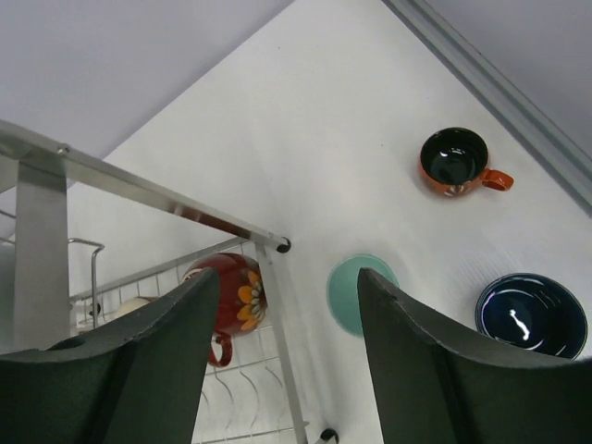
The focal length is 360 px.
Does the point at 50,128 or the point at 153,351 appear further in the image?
the point at 50,128

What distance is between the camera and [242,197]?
22.92 inches

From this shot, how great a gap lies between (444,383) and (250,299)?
384 mm

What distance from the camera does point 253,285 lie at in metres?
0.44

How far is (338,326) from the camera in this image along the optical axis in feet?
1.57

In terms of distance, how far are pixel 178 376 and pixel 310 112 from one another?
526mm

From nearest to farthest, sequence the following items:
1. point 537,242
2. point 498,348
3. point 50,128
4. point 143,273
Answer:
point 498,348
point 537,242
point 143,273
point 50,128

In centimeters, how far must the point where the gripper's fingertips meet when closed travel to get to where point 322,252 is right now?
36.6

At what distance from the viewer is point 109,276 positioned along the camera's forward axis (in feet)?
2.13

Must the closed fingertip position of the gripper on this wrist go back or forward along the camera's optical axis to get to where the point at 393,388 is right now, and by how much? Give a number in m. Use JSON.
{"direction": "back", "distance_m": 0.052}

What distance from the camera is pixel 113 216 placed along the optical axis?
26.75 inches

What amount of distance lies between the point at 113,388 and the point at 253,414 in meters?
0.49

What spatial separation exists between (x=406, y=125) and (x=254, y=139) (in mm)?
242

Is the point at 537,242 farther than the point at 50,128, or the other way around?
the point at 50,128

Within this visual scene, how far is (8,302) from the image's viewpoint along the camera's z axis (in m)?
0.18

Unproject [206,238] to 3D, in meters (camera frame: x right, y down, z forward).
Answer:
(-0.145, 0.021, 0.589)

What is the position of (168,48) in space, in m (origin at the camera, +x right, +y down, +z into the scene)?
(-0.218, -0.303, 0.617)

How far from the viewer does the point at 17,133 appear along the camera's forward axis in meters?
0.19

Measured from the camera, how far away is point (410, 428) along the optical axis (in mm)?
83

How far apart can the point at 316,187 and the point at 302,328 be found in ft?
0.67

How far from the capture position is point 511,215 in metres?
0.43

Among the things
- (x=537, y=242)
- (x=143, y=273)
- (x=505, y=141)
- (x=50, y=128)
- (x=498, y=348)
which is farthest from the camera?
(x=50, y=128)

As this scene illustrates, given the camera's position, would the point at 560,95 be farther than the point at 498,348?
Yes

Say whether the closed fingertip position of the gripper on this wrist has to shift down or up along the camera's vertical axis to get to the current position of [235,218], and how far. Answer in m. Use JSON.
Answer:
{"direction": "up", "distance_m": 0.027}

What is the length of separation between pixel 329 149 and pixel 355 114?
0.07 metres

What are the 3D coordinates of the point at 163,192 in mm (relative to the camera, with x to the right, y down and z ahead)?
(-107, -26, 291)

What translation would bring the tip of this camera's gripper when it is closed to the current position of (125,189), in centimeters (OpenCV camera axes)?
(-12.1, -4.6, 11.5)
